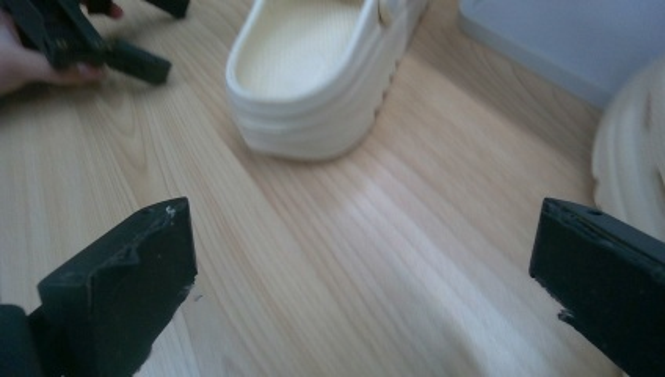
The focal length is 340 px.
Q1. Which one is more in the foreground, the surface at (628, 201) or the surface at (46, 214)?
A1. surface at (628, 201)

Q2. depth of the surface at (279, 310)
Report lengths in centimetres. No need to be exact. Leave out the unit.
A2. 17

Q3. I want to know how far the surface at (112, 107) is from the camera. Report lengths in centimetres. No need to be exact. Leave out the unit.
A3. 27

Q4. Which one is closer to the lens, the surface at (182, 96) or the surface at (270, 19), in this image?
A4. surface at (270, 19)

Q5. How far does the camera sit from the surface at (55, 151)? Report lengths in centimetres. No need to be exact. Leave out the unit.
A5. 26

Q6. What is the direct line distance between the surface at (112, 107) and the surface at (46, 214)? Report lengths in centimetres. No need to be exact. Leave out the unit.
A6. 10

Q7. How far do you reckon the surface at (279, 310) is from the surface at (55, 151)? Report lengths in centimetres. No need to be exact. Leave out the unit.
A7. 23

